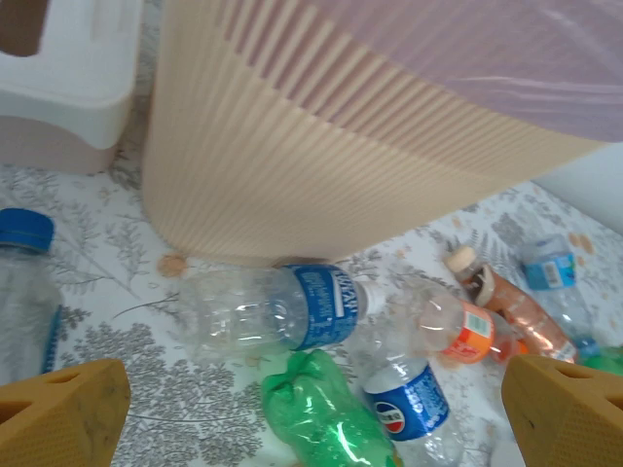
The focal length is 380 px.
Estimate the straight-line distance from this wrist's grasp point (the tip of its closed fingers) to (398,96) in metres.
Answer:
0.088

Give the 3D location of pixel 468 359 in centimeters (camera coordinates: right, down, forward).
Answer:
(15.0, 11.7, 35.5)

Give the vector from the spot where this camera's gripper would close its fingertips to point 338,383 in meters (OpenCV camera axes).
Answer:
(0.019, 0.068, 0.169)

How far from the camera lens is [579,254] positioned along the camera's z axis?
630 millimetres

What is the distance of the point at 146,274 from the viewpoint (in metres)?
0.281

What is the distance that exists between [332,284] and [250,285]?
2.42 inches

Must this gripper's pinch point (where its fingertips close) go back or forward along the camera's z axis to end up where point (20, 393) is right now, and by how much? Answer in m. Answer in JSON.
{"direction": "back", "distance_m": 0.020}

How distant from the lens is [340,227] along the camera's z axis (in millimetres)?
243

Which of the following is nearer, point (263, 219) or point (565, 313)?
point (263, 219)

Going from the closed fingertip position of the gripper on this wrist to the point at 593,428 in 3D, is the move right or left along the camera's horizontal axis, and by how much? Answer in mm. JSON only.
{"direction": "right", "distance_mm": 47}

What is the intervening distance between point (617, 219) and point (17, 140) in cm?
99.7

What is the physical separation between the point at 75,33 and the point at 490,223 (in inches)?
20.01

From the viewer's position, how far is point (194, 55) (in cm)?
14.5

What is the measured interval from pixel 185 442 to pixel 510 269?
0.450 m

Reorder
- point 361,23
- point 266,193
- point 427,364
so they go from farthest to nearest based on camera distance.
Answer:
point 427,364 > point 266,193 > point 361,23

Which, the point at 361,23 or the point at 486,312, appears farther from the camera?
the point at 486,312

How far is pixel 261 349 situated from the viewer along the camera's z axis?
0.257 metres

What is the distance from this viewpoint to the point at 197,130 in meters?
0.173

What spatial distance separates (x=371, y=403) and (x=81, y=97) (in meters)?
0.299

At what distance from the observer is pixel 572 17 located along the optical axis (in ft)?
0.301

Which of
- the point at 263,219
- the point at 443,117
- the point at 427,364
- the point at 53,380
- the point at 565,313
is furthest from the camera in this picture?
the point at 565,313

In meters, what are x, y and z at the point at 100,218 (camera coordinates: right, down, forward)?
(-0.151, -0.011, 0.279)

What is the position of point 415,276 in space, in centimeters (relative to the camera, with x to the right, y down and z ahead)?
(11.8, 4.7, 41.8)

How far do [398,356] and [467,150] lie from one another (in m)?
0.195

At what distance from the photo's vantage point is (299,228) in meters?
0.242

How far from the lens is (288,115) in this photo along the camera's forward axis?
5.56 inches

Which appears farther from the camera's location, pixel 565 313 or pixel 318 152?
pixel 565 313
